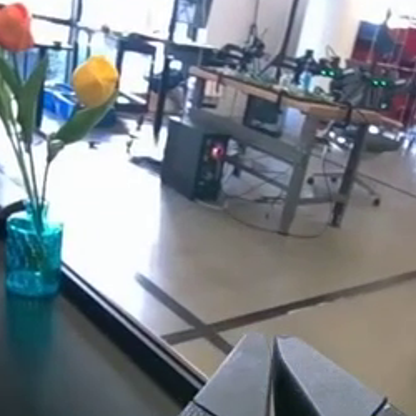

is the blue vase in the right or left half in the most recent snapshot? Left
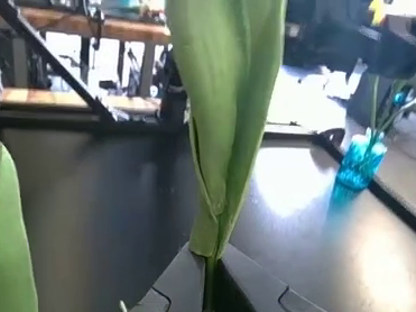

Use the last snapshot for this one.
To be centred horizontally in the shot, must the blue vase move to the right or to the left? Left
